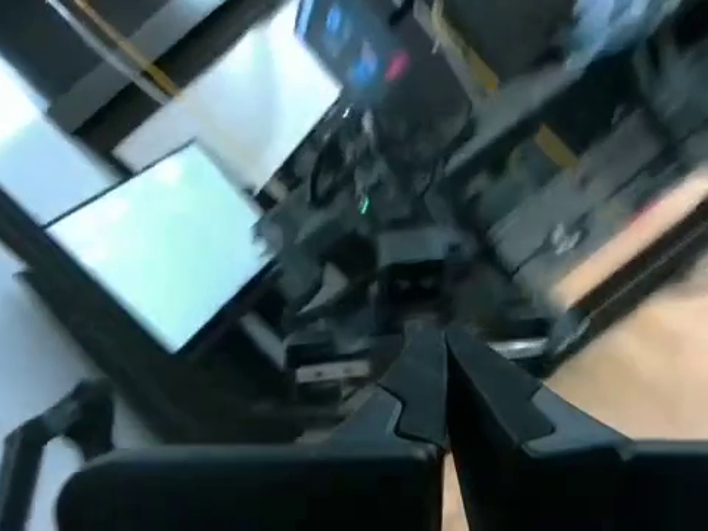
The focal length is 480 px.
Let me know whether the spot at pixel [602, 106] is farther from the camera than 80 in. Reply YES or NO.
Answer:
YES
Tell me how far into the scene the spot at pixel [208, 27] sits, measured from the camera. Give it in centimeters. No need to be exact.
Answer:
Approximately 274 cm
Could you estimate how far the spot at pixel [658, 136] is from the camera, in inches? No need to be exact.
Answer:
Approximately 99 in
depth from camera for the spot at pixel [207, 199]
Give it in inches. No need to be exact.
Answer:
Approximately 109 in
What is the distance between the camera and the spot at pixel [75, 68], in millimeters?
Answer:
Approximately 2769 mm
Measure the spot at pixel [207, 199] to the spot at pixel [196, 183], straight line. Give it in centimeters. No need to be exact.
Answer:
Approximately 10 cm
